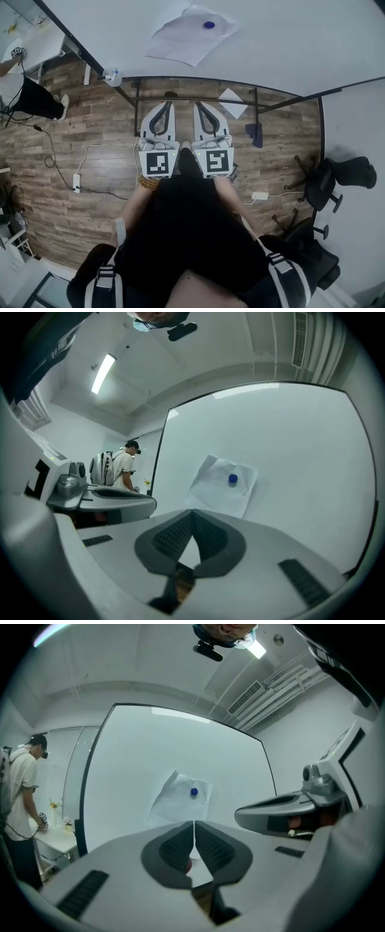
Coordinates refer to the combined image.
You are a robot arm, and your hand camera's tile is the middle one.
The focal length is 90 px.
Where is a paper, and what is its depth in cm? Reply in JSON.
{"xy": [222, 487], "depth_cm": 29.5}
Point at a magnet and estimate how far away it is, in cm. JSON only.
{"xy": [232, 481], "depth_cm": 28.1}
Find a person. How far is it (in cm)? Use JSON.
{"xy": [123, 470], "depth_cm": 102.9}
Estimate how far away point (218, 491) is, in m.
0.30
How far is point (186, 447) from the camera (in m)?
0.42
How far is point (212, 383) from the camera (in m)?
1.78
